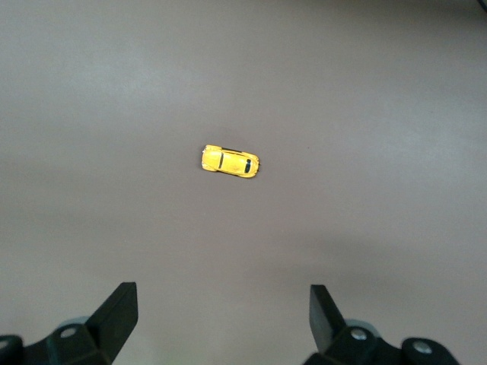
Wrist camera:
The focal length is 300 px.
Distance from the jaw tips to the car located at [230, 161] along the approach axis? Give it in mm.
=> 380 mm more.
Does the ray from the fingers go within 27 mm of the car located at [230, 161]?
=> No.
